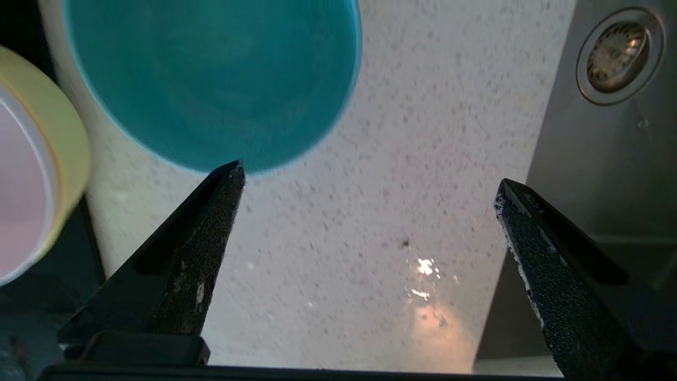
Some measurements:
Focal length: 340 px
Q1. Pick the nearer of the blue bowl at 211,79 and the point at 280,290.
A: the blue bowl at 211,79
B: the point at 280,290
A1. A

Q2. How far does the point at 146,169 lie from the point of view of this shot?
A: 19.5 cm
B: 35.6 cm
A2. A

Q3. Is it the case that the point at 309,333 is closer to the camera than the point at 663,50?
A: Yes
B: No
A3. A

